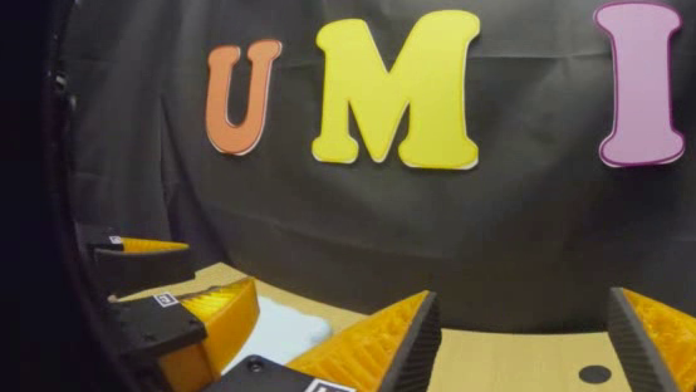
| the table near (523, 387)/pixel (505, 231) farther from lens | Pixel (505, 231) |
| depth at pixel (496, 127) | 74 cm |
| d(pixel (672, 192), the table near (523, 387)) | 51 cm |
